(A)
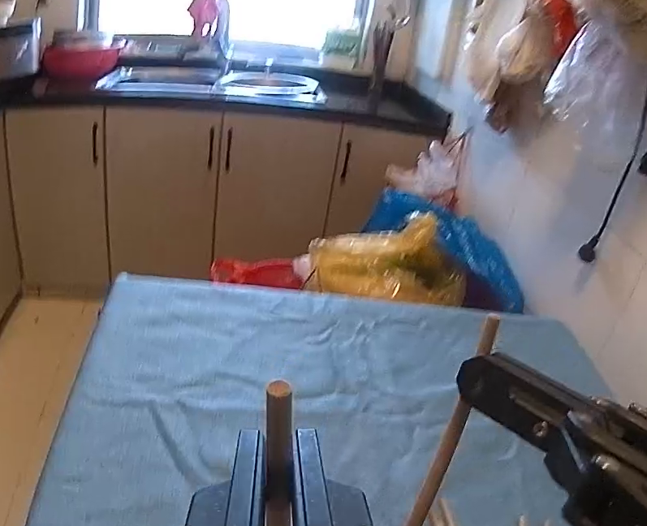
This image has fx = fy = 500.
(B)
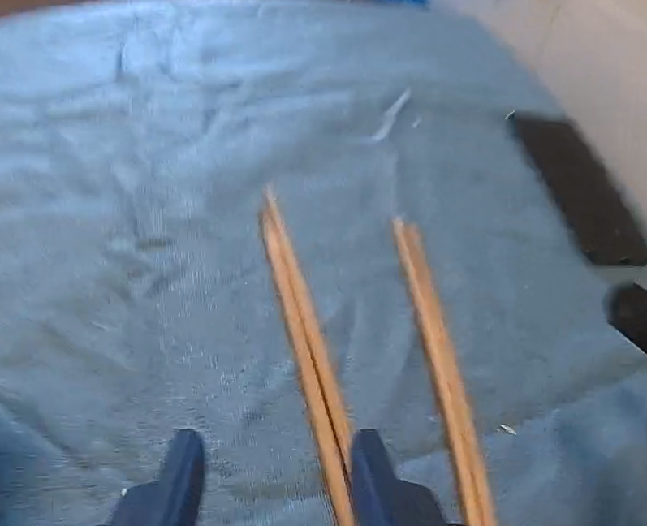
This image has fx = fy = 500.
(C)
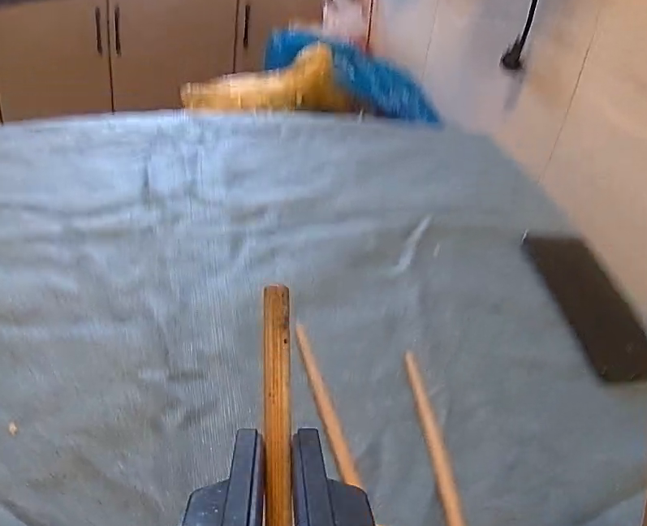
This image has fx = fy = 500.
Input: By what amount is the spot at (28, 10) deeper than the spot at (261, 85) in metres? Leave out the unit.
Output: 0.25
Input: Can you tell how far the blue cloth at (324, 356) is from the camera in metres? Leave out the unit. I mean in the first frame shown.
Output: 0.59
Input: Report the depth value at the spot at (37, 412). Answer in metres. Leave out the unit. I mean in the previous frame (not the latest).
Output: 0.19
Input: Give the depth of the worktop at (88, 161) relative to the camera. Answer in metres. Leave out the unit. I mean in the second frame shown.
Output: 0.30
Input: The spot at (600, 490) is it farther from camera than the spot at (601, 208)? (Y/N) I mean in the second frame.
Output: N
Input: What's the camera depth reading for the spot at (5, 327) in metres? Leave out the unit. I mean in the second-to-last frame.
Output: 0.21
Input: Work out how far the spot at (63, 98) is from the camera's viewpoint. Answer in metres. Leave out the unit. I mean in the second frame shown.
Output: 0.34
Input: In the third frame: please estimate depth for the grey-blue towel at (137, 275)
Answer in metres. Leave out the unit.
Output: 0.32
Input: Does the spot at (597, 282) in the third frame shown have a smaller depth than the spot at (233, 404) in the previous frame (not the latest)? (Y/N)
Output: N
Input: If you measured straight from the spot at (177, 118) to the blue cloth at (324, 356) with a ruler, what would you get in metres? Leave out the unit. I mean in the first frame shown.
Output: 1.10
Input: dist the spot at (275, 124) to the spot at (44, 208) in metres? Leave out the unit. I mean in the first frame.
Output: 0.83
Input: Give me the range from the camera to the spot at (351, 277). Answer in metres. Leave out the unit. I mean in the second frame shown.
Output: 0.27
